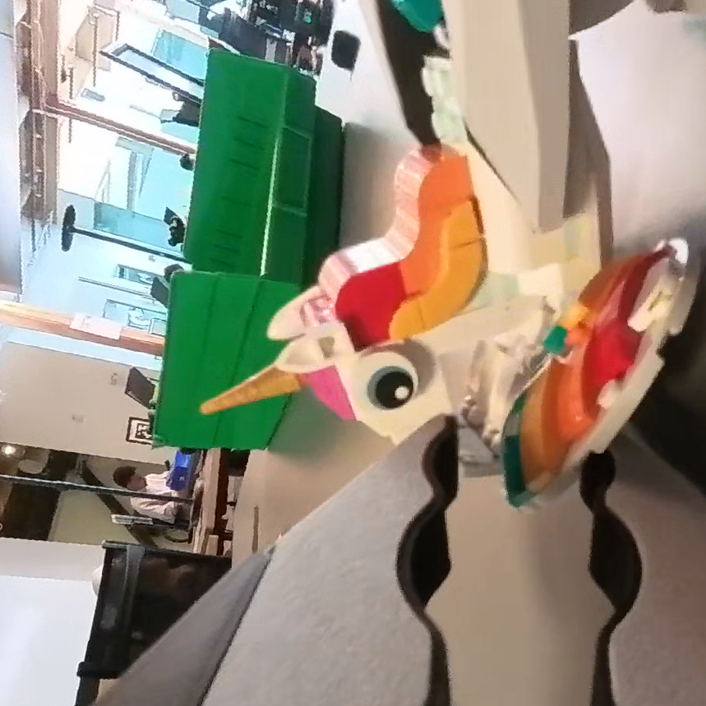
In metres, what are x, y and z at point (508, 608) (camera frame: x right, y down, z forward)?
(0.043, 0.072, 0.173)

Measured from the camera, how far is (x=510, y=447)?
4.92 inches

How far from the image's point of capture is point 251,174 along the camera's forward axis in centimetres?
67.9

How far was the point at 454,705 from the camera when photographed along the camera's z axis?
19.0 centimetres

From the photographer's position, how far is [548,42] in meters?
0.115

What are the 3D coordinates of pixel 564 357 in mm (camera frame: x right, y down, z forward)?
(41, 1, 123)

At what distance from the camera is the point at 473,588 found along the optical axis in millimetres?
196

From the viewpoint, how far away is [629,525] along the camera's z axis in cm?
9.0

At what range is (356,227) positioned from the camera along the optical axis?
49.1cm

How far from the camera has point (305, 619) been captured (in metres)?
0.083

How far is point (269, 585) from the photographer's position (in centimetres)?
9.0
